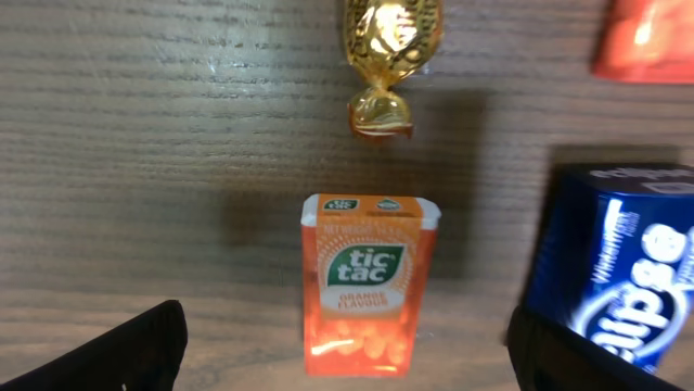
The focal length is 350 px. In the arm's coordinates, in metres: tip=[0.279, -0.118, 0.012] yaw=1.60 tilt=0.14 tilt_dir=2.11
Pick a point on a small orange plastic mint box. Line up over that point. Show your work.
Small orange plastic mint box: pixel (369, 285)
Going straight down, the gripper lands at: (338, 302)
Error right in the image: about 0.009 m
Error up in the image: about 0.007 m
Image right, in the arm's axes = (cos(yaw), sin(yaw)) = (cos(1.60), sin(1.60)) = (-0.029, 1.000)
Image up, in the arm's axes = (-sin(yaw), cos(yaw)) = (-1.000, -0.029)
Move = error right * image right + error up * image up = 0.009 * (-0.029, 1.000) + 0.007 * (-1.000, -0.029) = (-0.007, 0.009) m
New position = tip + move = (0.279, -0.118) + (-0.007, 0.009) = (0.272, -0.109) m
Length of the move = sqrt((-0.007)^2 + 0.009^2) = 0.011 m
Lined up already (within 0.02 m)? 0.011 < 0.02, so yes
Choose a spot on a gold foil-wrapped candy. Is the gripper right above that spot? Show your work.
Gold foil-wrapped candy: pixel (387, 49)
Going straight down, the gripper lands at: (338, 302)
Error right in the image: about 0.012 m
Error up in the image: about 0.071 m
Image right, in the arm's axes = (cos(yaw), sin(yaw)) = (cos(1.60), sin(1.60)) = (-0.029, 1.000)
Image up, in the arm's axes = (-sin(yaw), cos(yaw)) = (-1.000, -0.029)
Move = error right * image right + error up * image up = 0.012 * (-0.029, 1.000) + 0.071 * (-1.000, -0.029) = (-0.071, 0.010) m
New position = tip + move = (0.279, -0.118) + (-0.071, 0.010) = (0.208, -0.108) m
Length of the move = sqrt((-0.071)^2 + 0.010^2) = 0.072 m
Lined up (within 0.02 m)? 0.072 >= 0.02, so no
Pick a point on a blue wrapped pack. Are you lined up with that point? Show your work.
Blue wrapped pack: pixel (622, 276)
Going straight down, the gripper lands at: (338, 302)
Error right in the image: about 0.076 m
Error up in the image: about 0.014 m
Image right, in the arm's axes = (cos(yaw), sin(yaw)) = (cos(1.60), sin(1.60)) = (-0.029, 1.000)
Image up, in the arm's axes = (-sin(yaw), cos(yaw)) = (-1.000, -0.029)
Move = error right * image right + error up * image up = 0.076 * (-0.029, 1.000) + 0.014 * (-1.000, -0.029) = (-0.016, 0.076) m
New position = tip + move = (0.279, -0.118) + (-0.016, 0.076) = (0.263, -0.042) m
Length of the move = sqrt((-0.016)^2 + 0.076^2) = 0.078 m
Lined up (within 0.02 m)? 0.078 >= 0.02, so no
